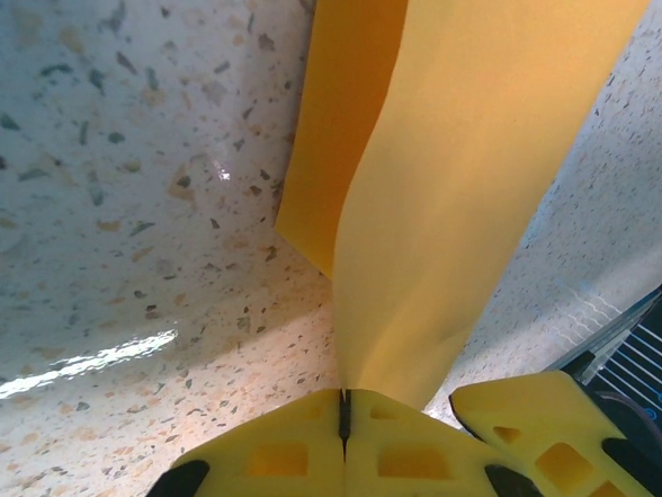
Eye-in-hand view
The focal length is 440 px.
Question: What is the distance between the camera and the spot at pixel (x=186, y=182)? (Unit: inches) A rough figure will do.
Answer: Roughly 3 in

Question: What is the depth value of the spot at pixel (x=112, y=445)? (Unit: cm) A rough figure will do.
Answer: Roughly 9 cm

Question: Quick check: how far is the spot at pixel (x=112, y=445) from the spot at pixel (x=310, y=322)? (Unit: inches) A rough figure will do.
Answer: Roughly 2 in

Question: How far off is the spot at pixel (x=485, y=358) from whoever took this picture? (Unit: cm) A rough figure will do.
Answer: Roughly 23 cm

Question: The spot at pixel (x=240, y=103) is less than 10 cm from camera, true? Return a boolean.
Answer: True

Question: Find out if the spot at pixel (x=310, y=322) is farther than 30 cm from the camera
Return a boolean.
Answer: False

